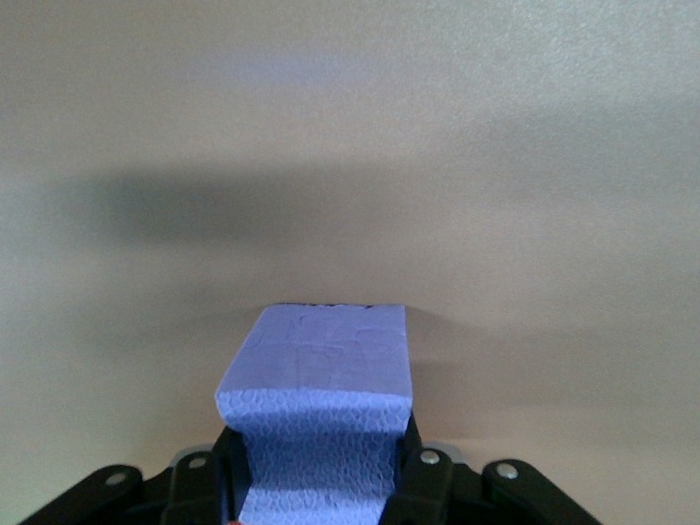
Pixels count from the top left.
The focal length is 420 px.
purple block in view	Yes.
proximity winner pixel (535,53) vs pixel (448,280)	pixel (535,53)
